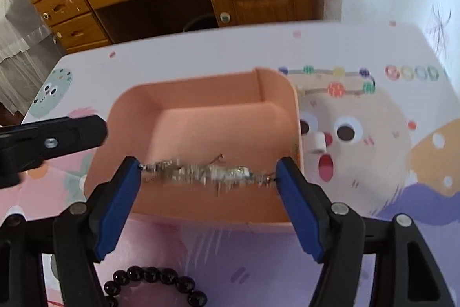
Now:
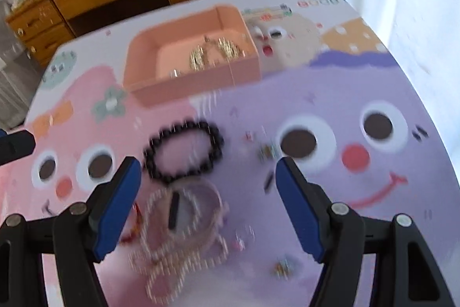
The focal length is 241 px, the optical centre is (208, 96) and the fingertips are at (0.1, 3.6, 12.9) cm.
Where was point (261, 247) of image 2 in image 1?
out of view
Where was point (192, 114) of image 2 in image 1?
[178, 257]
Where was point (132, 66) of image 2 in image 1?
[114, 137]
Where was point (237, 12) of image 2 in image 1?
[287, 83]
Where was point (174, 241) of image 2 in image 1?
out of view
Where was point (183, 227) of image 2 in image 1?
out of view
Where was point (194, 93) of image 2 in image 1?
[192, 218]
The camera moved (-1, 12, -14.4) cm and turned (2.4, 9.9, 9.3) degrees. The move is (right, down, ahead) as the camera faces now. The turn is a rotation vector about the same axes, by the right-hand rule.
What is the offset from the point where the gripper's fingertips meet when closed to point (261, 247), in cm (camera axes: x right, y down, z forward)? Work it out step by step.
In image 1: out of view, so can't triangulate
Estimated depth ~ 18.6 cm
Right of the camera ~ 4.9 cm
Down from the camera ~ 13.9 cm
Offset = (right, down, depth) - fingertips = (4.9, 13.9, 18.6) - (0.1, 3.6, 12.9) = (4.8, 10.3, 5.7) cm
Between the fingers? no
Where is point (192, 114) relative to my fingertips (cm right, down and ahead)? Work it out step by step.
In image 1: (178, 257)
Lens distortion: too large to triangulate
Estimated depth ~ 30.0 cm
Right of the camera = (x - centre x) * depth / focal length = (192 - 208) * 30.0 / 241 = -2.0 cm
Down from the camera = (y - centre y) * depth / focal length = (114 - 96) * 30.0 / 241 = 2.2 cm
Offset = (right, down, depth) - fingertips = (-2.0, 2.2, 30.0) - (0.1, 3.6, 12.9) = (-2.1, -1.4, 17.1) cm
Between the fingers? no
